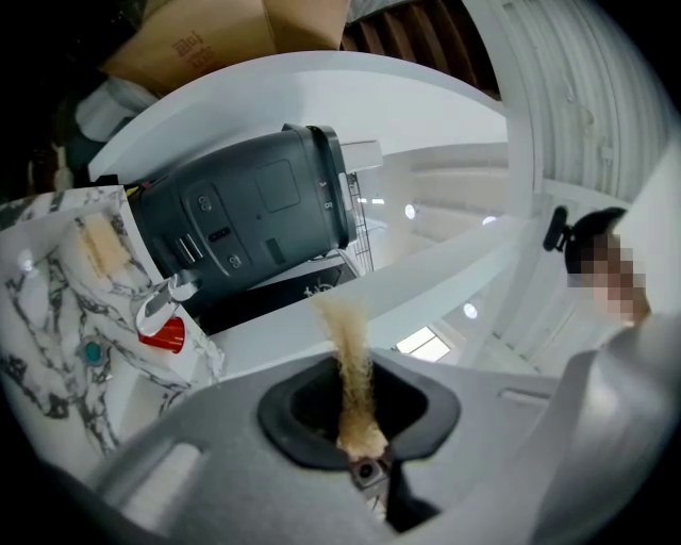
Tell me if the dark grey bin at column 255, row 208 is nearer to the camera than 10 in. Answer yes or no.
No.

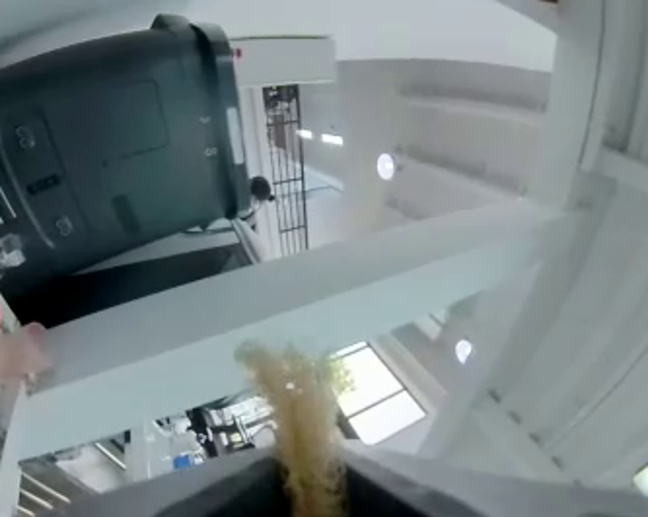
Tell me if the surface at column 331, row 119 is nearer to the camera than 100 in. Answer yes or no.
No.

